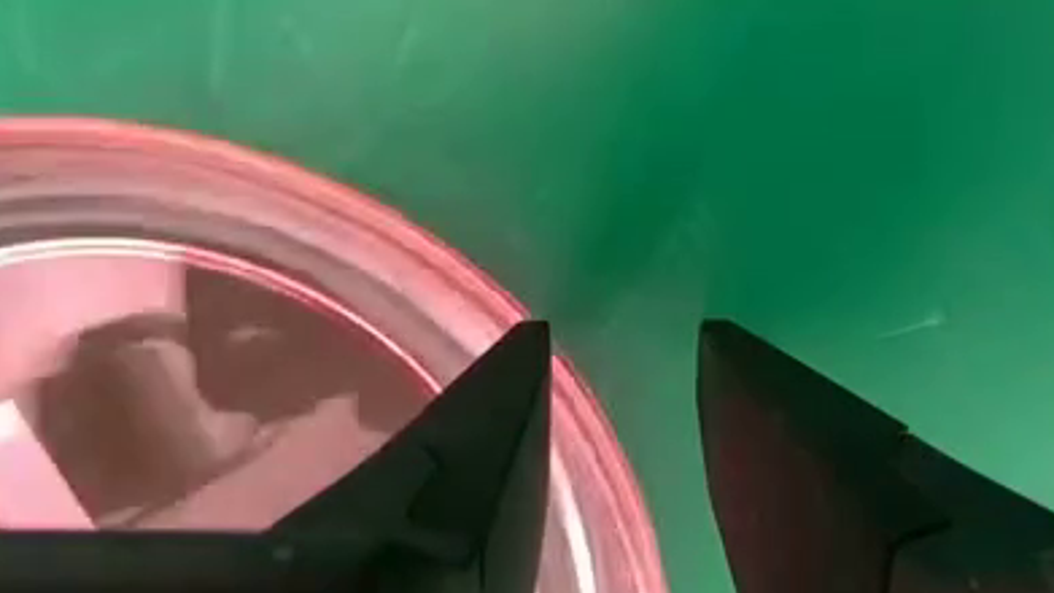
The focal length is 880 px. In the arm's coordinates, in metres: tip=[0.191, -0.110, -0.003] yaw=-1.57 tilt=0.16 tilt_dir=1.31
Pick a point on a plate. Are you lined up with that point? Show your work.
Plate: at (74, 381)
Going straight down, the gripper lands at: (626, 310)
Gap right in the image ~ -0.084 m
Gap up in the image ~ -0.015 m
Image right, in the arm's axes = (cos(yaw), sin(yaw)) = (cos(-1.57), sin(-1.57)) = (0.001, -1.000)
Image up, in the arm's axes = (-sin(yaw), cos(yaw)) = (1.000, 0.001)
Move = gap right * image right + gap up * image up = -0.084 * (0.001, -1.000) + (-0.015) * (1.000, 0.001) = (-0.015, 0.084) m
New position = tip + move = (0.191, -0.110) + (-0.015, 0.084) = (0.176, -0.026) m
Length of the move = sqrt((-0.015)**2 + 0.084**2) = 0.085 m
Lined up (within 0.02 m)? 0.085 >= 0.02, so no
